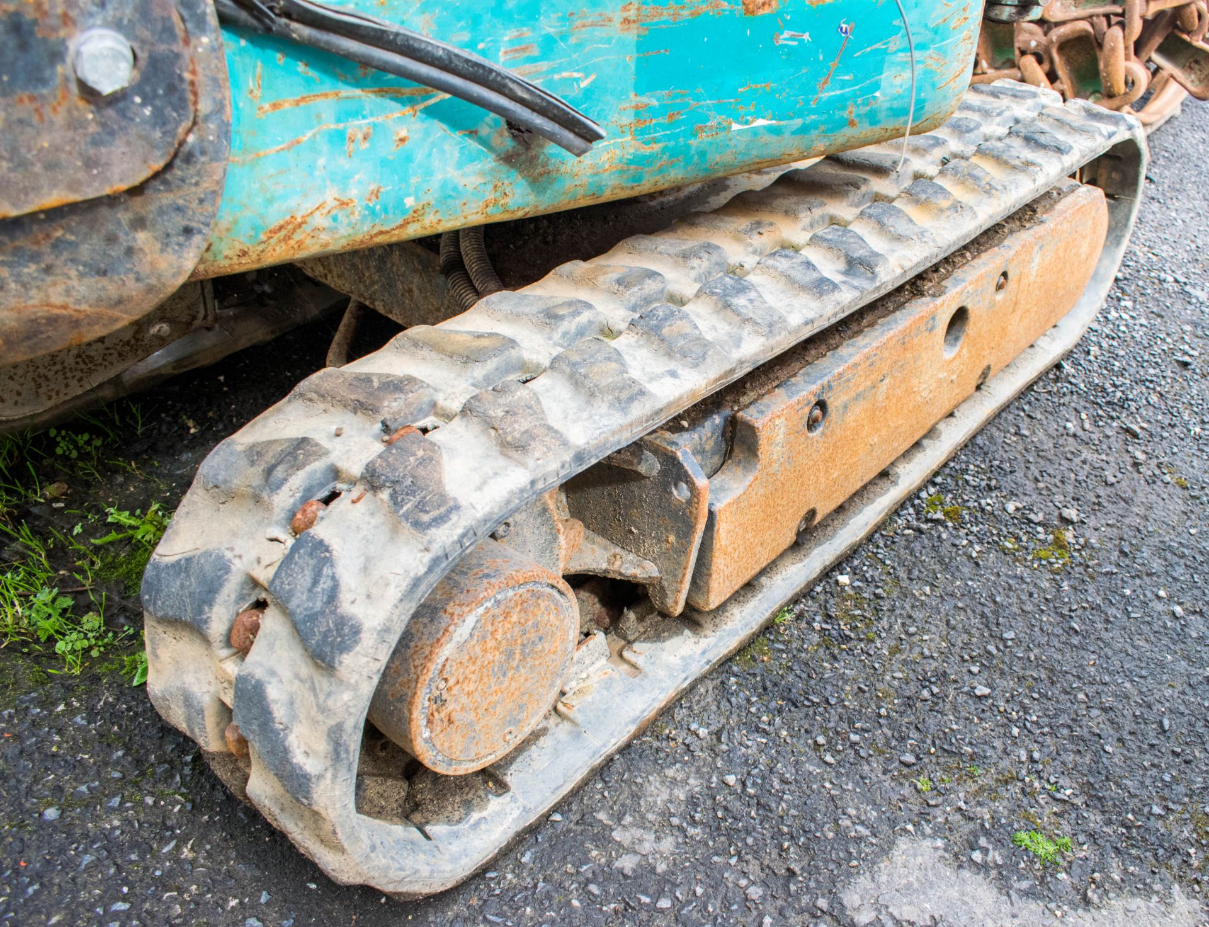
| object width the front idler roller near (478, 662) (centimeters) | 23 |
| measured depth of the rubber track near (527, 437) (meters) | 1.59 |
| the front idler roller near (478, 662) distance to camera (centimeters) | 166 |
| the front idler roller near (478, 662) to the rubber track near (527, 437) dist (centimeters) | 25 |
